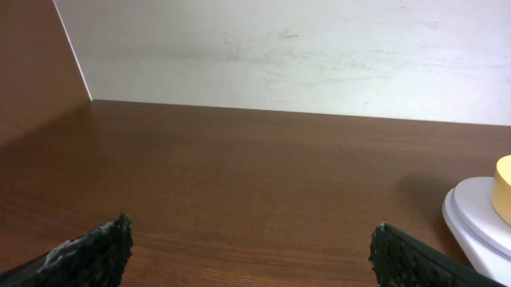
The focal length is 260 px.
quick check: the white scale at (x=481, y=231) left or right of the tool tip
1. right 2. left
1
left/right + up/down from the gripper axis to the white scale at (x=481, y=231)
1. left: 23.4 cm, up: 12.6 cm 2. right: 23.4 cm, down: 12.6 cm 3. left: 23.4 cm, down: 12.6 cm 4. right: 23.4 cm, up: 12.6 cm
2
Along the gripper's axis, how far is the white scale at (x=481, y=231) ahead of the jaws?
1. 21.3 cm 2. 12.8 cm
2
